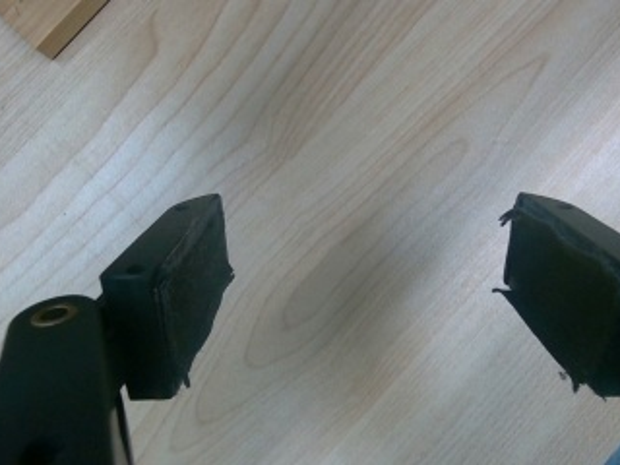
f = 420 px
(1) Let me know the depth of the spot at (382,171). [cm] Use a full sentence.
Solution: The spot at (382,171) has a depth from the camera of 16.9 centimeters.
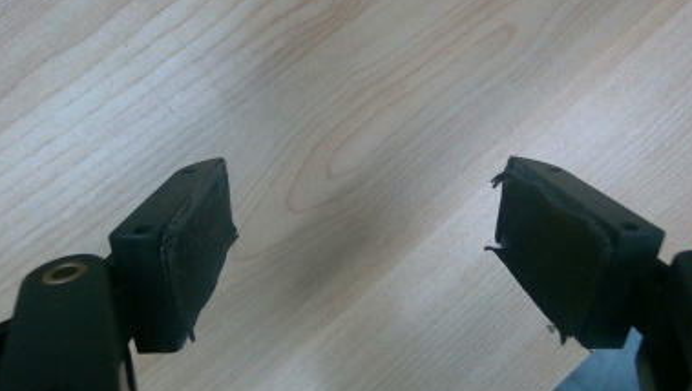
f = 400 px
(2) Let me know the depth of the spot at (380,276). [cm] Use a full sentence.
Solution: The spot at (380,276) has a depth from the camera of 16.3 centimeters.
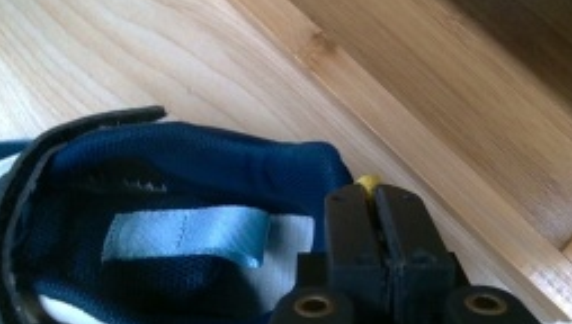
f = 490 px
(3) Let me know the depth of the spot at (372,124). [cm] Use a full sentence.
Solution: The spot at (372,124) has a depth from the camera of 22.5 centimeters.
